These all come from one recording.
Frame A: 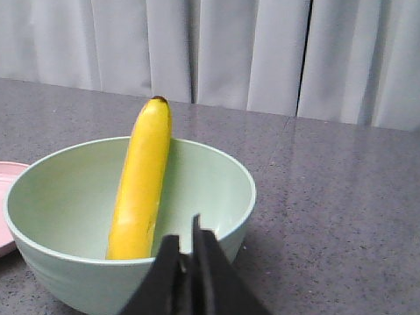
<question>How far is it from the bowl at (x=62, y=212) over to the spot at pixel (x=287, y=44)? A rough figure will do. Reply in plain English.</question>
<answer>Straight-line distance, the bowl at (x=62, y=212) to the spot at pixel (x=287, y=44): 19 inches.</answer>
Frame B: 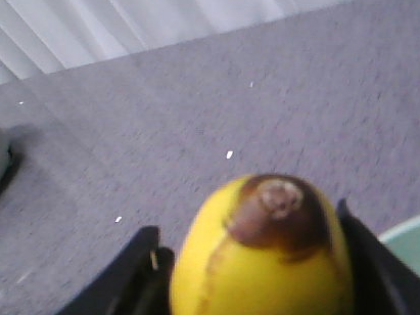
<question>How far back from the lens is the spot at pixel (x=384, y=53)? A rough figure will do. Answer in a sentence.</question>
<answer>From the viewpoint of this photo, the spot at pixel (x=384, y=53) is 21 inches away.</answer>
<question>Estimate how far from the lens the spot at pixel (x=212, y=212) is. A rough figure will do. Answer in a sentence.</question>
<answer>By my estimate, the spot at pixel (x=212, y=212) is 4 inches from the camera.</answer>
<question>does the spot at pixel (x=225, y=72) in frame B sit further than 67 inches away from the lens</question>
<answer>No</answer>
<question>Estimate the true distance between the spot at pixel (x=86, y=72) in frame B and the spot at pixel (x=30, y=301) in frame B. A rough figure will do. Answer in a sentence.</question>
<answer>The actual distance between the spot at pixel (x=86, y=72) in frame B and the spot at pixel (x=30, y=301) in frame B is close to 21 inches.</answer>
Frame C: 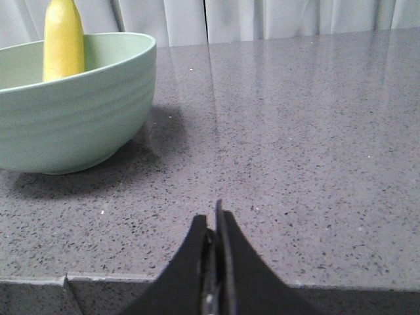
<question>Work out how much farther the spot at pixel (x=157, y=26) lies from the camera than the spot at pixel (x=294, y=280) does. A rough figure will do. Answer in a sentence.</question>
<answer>The difference in camera distance, the spot at pixel (x=157, y=26) minus the spot at pixel (x=294, y=280), is 22 inches.</answer>
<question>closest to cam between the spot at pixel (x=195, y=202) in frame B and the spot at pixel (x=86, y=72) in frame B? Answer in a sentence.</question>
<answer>The spot at pixel (x=195, y=202) in frame B and the spot at pixel (x=86, y=72) in frame B differ in depth, and the closer of them is the spot at pixel (x=195, y=202) in frame B.</answer>
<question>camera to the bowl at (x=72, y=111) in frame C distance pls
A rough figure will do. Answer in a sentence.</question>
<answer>Measured from the camera, the bowl at (x=72, y=111) in frame C is 9 inches away.</answer>
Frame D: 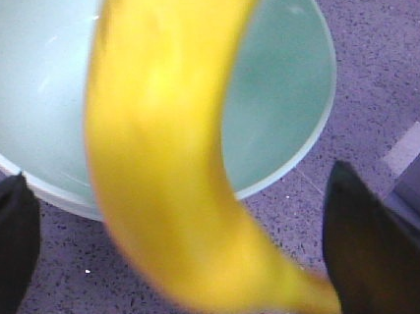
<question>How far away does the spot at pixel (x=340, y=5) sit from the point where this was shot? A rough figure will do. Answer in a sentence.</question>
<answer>The picture puts the spot at pixel (x=340, y=5) at a depth of 16 inches.</answer>
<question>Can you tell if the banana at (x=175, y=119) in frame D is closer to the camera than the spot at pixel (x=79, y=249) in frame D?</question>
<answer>Yes</answer>
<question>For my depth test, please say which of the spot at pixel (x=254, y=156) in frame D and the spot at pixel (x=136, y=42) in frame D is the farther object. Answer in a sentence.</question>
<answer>Between the spot at pixel (x=136, y=42) in frame D and the spot at pixel (x=254, y=156) in frame D, the one that lies farther from the camera is the spot at pixel (x=254, y=156) in frame D.</answer>
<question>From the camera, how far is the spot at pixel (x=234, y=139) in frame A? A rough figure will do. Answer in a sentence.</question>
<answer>The spot at pixel (x=234, y=139) in frame A appears at a camera distance of 27 inches.</answer>
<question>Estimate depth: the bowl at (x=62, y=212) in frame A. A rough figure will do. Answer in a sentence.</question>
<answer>The z-distance from the camera to the bowl at (x=62, y=212) in frame A is 16 inches.</answer>
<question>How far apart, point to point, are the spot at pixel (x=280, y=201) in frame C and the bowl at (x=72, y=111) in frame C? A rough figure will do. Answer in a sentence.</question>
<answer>The estimated distance from the bowl at (x=72, y=111) in frame C to the spot at pixel (x=280, y=201) in frame C is 6 inches.</answer>
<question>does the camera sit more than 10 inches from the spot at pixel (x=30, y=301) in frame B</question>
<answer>Yes</answer>
